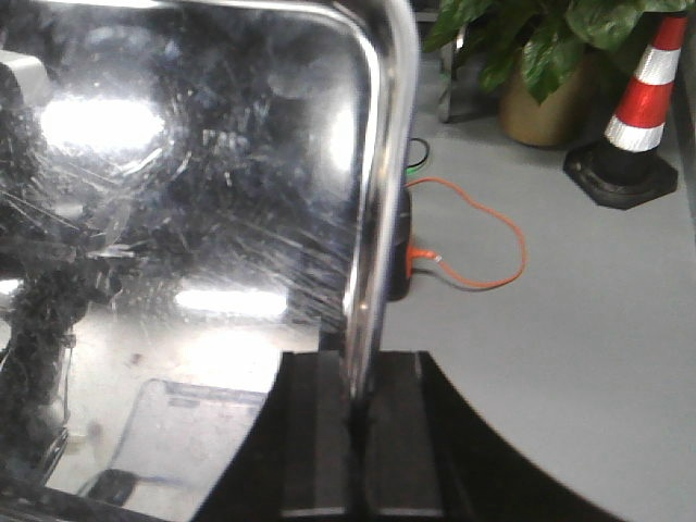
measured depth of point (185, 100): 19.6cm.
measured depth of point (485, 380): 136.2cm.
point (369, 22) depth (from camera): 17.9cm.
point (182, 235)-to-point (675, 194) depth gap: 145.0cm.
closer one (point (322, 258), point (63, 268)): Point (322, 258).
